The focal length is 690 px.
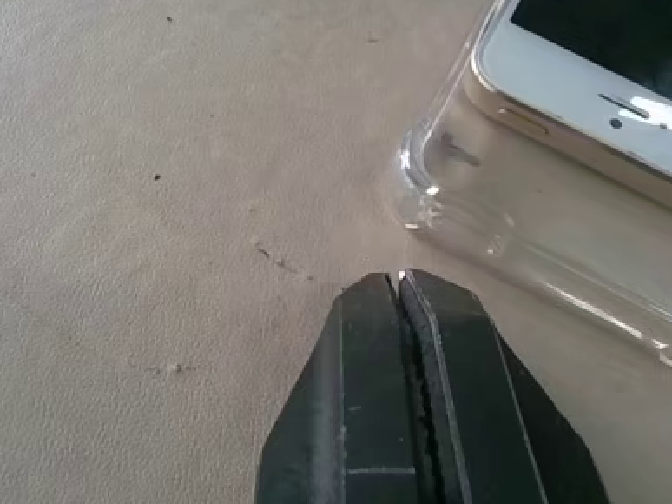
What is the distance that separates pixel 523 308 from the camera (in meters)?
0.12

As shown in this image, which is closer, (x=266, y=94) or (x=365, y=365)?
(x=365, y=365)

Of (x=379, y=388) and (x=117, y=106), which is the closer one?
(x=379, y=388)

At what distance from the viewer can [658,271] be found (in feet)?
0.35

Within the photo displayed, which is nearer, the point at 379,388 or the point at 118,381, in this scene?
the point at 379,388

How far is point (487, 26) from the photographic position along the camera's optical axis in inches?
4.63

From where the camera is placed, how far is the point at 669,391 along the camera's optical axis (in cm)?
11.5

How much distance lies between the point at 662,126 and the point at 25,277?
0.344 ft

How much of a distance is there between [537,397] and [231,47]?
91mm

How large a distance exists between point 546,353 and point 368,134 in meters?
0.05

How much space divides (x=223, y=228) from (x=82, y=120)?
0.107ft

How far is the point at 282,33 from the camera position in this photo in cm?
13.9

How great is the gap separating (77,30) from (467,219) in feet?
0.27

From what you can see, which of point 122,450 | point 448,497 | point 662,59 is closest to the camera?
point 448,497

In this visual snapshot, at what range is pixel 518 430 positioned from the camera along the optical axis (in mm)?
66

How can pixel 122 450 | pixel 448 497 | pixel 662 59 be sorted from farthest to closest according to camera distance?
pixel 662 59 > pixel 122 450 > pixel 448 497

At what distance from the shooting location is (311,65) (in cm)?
13.6

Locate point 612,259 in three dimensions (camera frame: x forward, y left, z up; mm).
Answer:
(106, -43, -1)

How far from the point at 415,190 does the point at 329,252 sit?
20 mm

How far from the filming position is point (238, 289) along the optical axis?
0.11m

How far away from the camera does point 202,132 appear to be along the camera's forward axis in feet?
0.40

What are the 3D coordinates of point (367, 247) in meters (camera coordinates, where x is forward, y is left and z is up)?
(0.116, -0.005, 0.001)

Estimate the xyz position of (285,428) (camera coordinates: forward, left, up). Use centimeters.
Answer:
(7.1, 0.5, -1.8)
